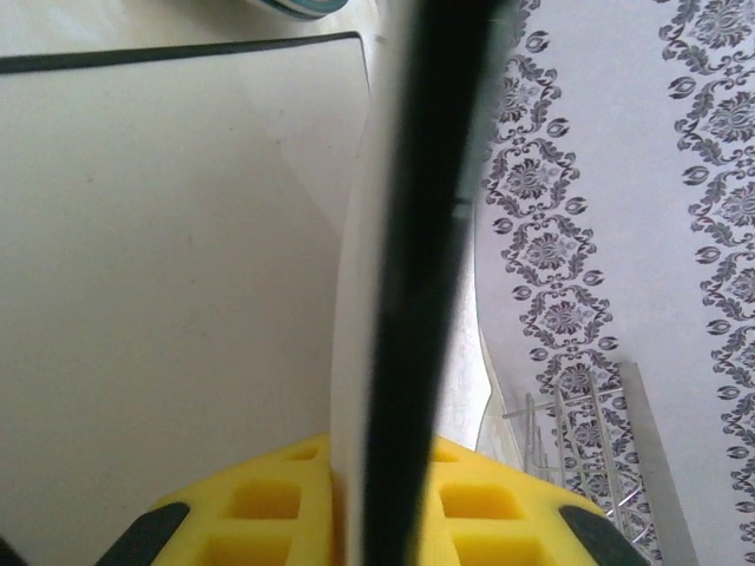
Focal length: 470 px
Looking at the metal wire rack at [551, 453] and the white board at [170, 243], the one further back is the metal wire rack.
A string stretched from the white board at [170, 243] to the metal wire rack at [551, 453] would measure 42.0 cm.
